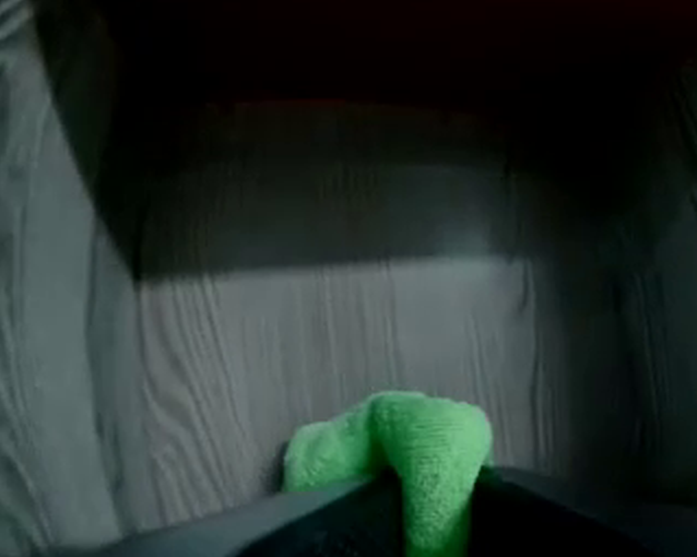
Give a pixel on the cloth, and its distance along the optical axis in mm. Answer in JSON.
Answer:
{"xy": [396, 451], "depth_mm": 89}

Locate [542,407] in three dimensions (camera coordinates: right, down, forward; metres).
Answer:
(0.095, 0.064, 0.137)

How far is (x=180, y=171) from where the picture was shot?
0.15 meters

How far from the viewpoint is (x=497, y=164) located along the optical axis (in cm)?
16.3

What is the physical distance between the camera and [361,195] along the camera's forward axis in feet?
0.49

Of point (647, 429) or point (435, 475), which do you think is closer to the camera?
point (435, 475)

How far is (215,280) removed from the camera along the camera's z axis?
0.449ft

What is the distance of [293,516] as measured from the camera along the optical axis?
6.1 cm

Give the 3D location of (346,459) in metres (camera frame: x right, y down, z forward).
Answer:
(-0.003, 0.059, 0.099)

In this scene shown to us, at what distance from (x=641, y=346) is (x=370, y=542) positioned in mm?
172

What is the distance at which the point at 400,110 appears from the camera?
0.16 m

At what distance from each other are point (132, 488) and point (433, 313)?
14.1 cm

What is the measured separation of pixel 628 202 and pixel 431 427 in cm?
16.8

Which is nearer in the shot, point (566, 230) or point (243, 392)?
point (243, 392)

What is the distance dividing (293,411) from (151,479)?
0.07 m

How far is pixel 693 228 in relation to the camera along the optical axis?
102mm

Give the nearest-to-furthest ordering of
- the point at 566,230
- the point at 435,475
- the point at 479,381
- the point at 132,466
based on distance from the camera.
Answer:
the point at 435,475
the point at 132,466
the point at 479,381
the point at 566,230

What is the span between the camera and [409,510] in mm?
80
